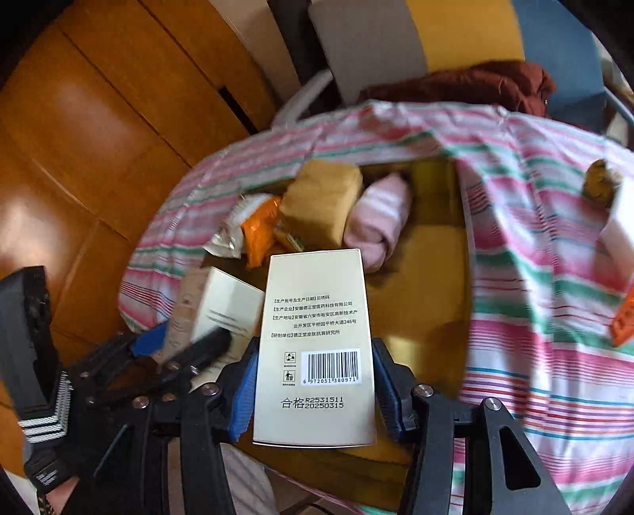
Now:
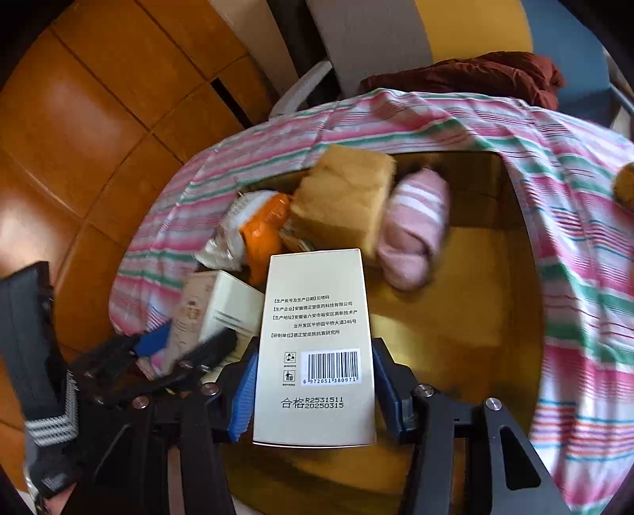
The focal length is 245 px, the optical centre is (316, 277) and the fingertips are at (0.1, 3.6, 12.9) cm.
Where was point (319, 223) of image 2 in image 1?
[299, 219]
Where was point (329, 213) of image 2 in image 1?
[306, 212]
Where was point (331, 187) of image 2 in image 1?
[309, 191]
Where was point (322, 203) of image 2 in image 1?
[302, 203]
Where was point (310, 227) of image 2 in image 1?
[294, 223]
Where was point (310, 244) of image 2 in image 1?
[297, 238]
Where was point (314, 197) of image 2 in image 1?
[296, 199]
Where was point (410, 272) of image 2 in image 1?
[368, 257]
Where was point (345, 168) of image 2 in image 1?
[320, 176]
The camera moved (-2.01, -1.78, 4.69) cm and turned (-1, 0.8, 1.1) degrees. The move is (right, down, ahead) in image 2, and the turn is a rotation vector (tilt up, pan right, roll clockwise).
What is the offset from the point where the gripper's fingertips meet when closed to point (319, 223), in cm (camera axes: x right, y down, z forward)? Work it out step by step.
In image 1: (299, 219)
Lens distortion: small
With the camera's turn undone = (299, 219) rotated by (1, -0.8, -1.1) degrees = (294, 215)
Shift in x = 294 - 319 = -25 px
Pixels from centre = 294 - 316 = -22 px
Depth = (focal length * move right - pixels from centre * move ahead) / shift = (245 * (-2.01) - (-22) * 4.69) / (-25) = (-492.45 - (-103.18)) / (-25) = -389.27 / (-25) = 15.6 cm
Right of the camera = (x - centre x) * depth / focal length = (319 - 316) * 15.6 / 245 = 0.2 cm
Down from the camera = (y - centre y) * depth / focal length = (223 - 277) * 15.6 / 245 = -3.4 cm
Offset = (right, down, depth) - fingertips = (0.2, -3.4, 15.6) - (0.1, 3.6, 12.9) = (0.1, -7.0, 2.7) cm
Between the fingers? no
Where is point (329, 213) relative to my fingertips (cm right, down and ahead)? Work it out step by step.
In image 1: (306, 212)
Lens distortion: small
With the camera's turn undone = (306, 212) rotated by (1, -0.8, -1.1) degrees = (301, 208)
Shift in x = 301 - 329 = -28 px
Pixels from centre = 301 - 316 = -15 px
Depth = (focal length * move right - pixels from centre * move ahead) / shift = (245 * (-2.01) - (-15) * 4.69) / (-28) = (-492.45 - (-70.35)) / (-28) = -422.1 / (-28) = 15.1 cm
Right of the camera = (x - centre x) * depth / focal length = (329 - 316) * 15.1 / 245 = 0.8 cm
Down from the camera = (y - centre y) * depth / focal length = (213 - 277) * 15.1 / 245 = -3.9 cm
Offset = (right, down, depth) - fingertips = (0.8, -3.9, 15.1) - (0.1, 3.6, 12.9) = (0.7, -7.5, 2.2) cm
Between the fingers? no
